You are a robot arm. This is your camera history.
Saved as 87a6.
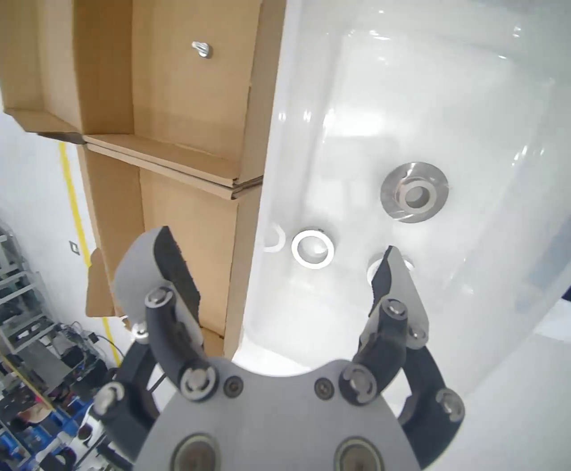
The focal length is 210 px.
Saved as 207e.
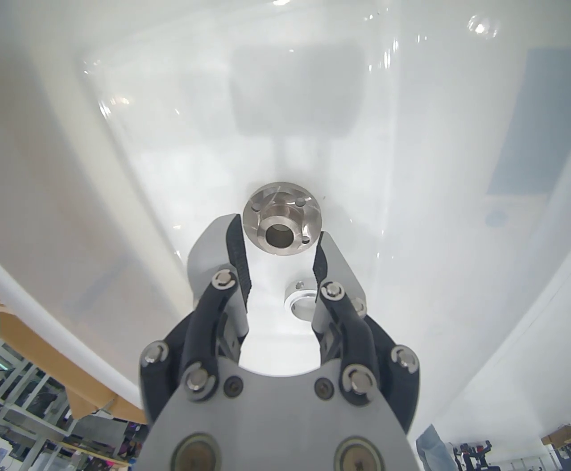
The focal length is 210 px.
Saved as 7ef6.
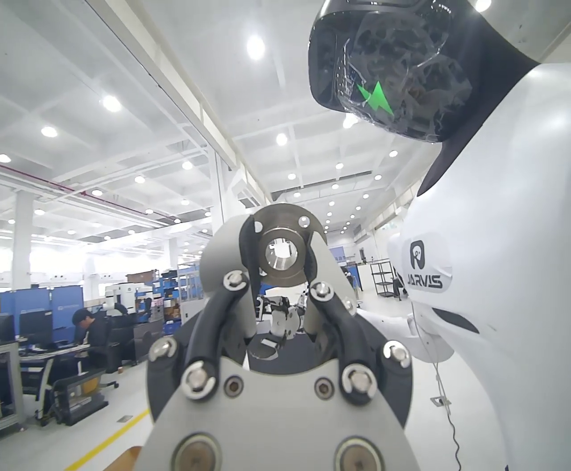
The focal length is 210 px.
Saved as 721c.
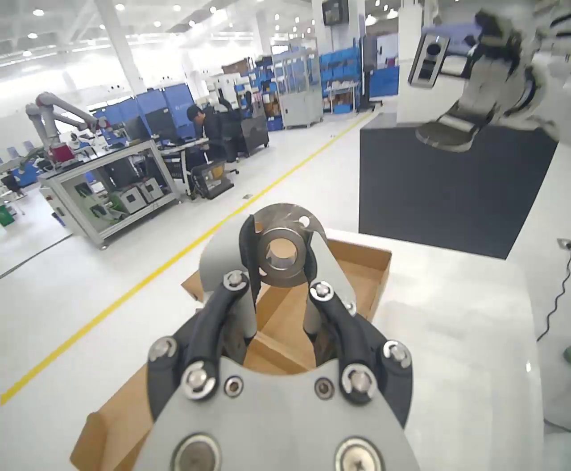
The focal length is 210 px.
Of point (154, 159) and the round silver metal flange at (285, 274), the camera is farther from point (154, 159).
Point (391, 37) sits 498 cm from the camera.
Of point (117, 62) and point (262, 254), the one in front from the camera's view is point (262, 254).
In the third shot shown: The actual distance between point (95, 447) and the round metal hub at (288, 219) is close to 280 cm.
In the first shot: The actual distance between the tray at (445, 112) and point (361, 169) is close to 8 cm.
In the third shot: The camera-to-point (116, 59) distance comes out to 259 cm.
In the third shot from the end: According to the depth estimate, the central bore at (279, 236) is 14 cm from the camera.
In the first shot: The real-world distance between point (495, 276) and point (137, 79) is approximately 46 cm.
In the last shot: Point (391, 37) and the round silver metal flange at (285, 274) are 758 cm apart.
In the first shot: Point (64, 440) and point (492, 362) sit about 445 cm from each other.
